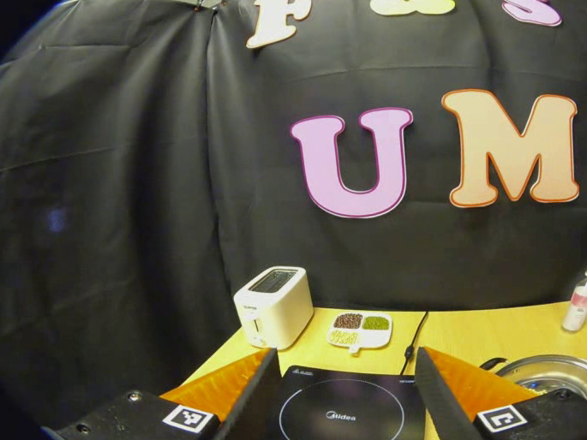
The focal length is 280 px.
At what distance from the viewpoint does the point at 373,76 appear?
20.70 inches

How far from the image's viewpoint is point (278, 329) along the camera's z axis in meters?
0.54

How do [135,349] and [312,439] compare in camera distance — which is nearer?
[312,439]

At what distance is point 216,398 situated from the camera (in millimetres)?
86

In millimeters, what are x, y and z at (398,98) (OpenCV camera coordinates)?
(215, -310, 513)

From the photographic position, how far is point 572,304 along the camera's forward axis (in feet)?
1.09

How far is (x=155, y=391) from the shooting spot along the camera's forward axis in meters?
0.56

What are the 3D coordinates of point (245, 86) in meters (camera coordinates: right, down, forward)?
(-0.156, -0.433, 0.695)

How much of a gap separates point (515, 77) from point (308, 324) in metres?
0.85

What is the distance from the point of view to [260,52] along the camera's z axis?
2.144 ft

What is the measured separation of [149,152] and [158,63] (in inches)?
12.88

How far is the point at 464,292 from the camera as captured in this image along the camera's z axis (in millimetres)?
558

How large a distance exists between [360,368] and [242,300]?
0.29 meters

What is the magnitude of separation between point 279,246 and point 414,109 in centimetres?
51.4

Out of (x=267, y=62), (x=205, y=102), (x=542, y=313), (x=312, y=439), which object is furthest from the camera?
(x=205, y=102)

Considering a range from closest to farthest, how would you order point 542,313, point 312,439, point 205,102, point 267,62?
point 312,439
point 542,313
point 267,62
point 205,102

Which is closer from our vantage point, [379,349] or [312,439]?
[312,439]

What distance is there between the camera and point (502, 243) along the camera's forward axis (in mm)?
493

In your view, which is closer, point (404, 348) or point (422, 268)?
point (404, 348)

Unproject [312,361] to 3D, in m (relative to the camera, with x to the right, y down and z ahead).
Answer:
(0.027, 0.338, 0.506)

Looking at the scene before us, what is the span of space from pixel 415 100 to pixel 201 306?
0.82 meters

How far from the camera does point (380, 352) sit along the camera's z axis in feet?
1.64

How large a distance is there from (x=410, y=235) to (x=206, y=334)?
661 millimetres
